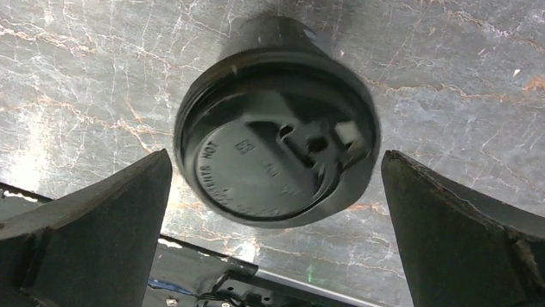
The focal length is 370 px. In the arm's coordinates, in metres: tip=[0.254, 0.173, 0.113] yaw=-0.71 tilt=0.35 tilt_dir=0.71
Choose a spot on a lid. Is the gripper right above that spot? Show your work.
Lid: at (277, 124)
Spot straight below the gripper: (275, 158)
Offset right in the image ≈ 0.001 m
Offset up in the image ≈ 0.014 m
Image right, in the arm's axes = (cos(yaw), sin(yaw)) = (cos(-0.71), sin(-0.71)) = (0.758, -0.652)
Image up, in the arm's axes = (-sin(yaw), cos(yaw)) = (0.652, 0.758)
Move = offset right * image right + offset up * image up = 0.001 * (0.758, -0.652) + 0.014 * (0.652, 0.758) = (0.010, 0.010) m
New position = tip + move = (0.254, 0.173) + (0.010, 0.010) = (0.264, 0.183) m
Distance to move = sqrt(0.010^2 + 0.010^2) = 0.014 m
Lined up (within 0.02 m)? 0.014 < 0.02, so yes
